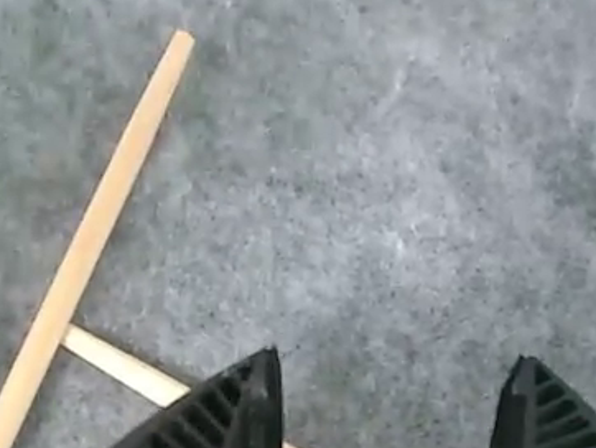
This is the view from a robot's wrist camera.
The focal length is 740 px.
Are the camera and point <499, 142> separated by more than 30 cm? No
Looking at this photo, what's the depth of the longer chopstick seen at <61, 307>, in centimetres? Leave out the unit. 14.6
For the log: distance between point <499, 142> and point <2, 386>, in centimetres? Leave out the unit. 11.3
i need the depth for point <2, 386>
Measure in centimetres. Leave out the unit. 14.4
